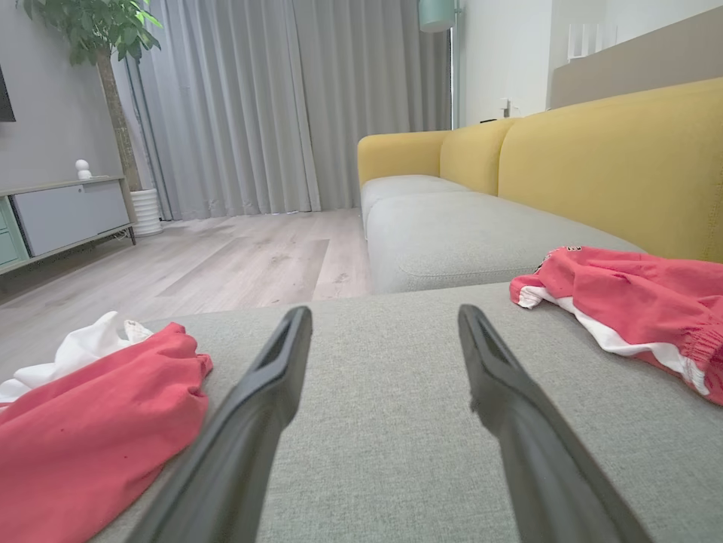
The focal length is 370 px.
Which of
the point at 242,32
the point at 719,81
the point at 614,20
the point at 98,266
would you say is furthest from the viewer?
the point at 242,32

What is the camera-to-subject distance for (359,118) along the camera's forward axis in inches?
141.09

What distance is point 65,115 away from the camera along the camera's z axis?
2.665 metres

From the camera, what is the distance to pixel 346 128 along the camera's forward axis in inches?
141.89

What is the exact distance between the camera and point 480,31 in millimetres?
2657

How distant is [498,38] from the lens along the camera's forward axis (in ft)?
7.655

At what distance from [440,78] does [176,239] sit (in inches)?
108.35

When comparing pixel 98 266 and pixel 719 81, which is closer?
pixel 719 81

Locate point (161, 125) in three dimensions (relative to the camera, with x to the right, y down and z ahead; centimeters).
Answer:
(-186.8, -136.4, 356.4)

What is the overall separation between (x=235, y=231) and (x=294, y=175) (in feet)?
3.287

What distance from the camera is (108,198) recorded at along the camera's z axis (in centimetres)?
254.4

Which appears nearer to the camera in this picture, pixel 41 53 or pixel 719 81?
pixel 719 81

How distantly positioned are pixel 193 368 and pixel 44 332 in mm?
1619

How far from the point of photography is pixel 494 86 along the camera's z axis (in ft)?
8.039

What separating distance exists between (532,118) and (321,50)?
2621 millimetres

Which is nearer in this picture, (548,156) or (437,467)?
(437,467)

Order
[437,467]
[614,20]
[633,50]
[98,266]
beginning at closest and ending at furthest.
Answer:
1. [437,467]
2. [633,50]
3. [614,20]
4. [98,266]

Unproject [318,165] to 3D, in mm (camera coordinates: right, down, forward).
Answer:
(-419, -1036, 3688)

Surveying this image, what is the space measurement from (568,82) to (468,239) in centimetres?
133.9

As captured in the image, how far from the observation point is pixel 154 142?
141.80 inches

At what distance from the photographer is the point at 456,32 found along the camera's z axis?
3220 mm

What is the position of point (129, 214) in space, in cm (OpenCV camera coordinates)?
(-169.9, -41.6, 278.7)

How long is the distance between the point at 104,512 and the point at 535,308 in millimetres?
407
